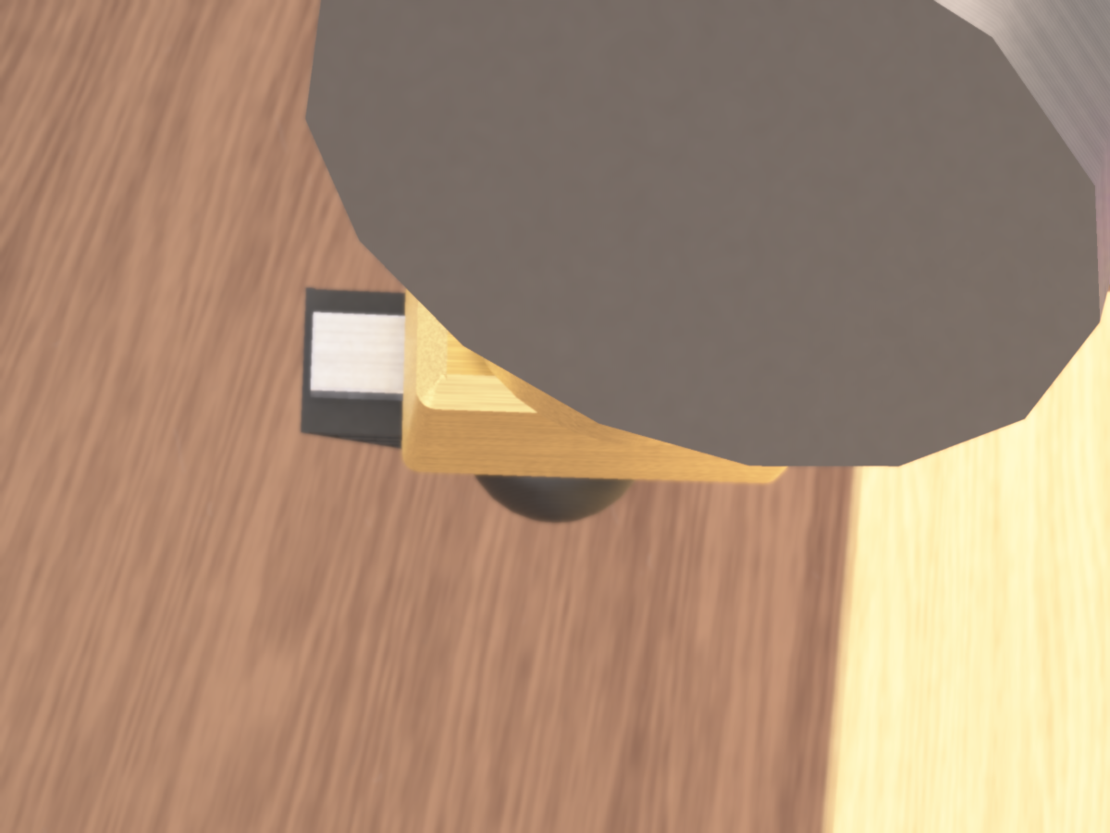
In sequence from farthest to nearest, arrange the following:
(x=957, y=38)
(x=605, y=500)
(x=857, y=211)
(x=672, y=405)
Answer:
(x=605, y=500) > (x=672, y=405) > (x=857, y=211) > (x=957, y=38)

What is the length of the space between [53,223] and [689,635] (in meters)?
0.654

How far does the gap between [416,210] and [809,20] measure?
5.4cm

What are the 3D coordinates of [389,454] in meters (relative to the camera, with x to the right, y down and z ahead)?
(-0.126, 0.029, 1.519)

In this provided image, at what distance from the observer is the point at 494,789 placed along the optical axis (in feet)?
4.449

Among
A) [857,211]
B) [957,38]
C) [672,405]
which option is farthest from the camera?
[672,405]

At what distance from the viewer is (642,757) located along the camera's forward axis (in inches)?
53.81

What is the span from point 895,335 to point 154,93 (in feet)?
5.332

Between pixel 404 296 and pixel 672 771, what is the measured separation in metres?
1.026

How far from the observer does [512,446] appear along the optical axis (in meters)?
0.338

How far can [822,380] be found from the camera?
204 millimetres

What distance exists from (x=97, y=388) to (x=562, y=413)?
4.306 feet

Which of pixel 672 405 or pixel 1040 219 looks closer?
pixel 1040 219

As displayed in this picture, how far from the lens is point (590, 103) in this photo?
0.183 metres

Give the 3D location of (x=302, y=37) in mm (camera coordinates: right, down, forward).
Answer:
(-227, -340, 1784)

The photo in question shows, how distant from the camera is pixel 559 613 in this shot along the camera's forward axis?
4.706ft

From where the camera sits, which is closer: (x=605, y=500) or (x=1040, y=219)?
(x=1040, y=219)

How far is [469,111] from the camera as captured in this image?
0.190m

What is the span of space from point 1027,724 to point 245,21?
1368 mm

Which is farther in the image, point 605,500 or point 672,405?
point 605,500

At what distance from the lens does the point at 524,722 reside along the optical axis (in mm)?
1385

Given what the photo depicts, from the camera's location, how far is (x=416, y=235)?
209 mm

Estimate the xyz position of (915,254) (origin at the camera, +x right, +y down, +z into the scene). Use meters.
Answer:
(0.033, -0.015, 0.184)
